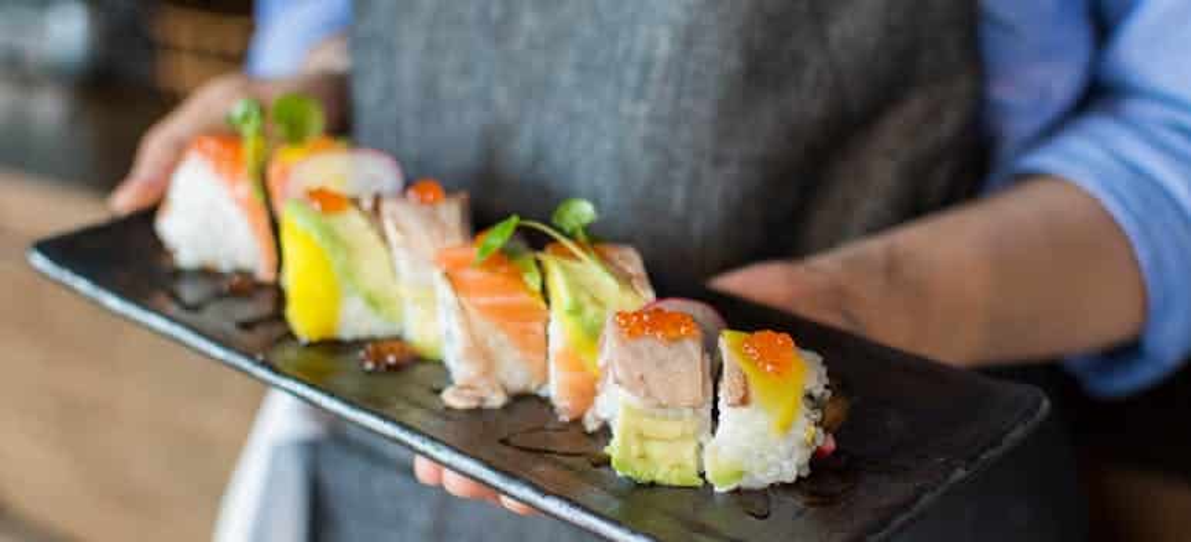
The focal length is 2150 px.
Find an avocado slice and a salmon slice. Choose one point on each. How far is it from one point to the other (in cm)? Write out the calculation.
Avocado slice: at (351, 254), depth ≈ 65.7 cm
Salmon slice: at (491, 330), depth ≈ 60.4 cm
Difference in the image plane ≈ 5.0 cm
Depth difference = 65.7 - 60.4 = 5.3 cm
Total distance = √(difference in the image plane² + depth difference²) = √(5.0² + 5.3²) = 7.3 cm
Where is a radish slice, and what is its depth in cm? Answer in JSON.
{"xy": [347, 174], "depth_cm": 69.0}
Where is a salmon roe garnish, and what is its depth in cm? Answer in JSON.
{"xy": [658, 324], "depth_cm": 55.5}
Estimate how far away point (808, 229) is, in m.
0.700
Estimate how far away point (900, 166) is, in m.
0.694
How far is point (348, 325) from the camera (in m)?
0.642
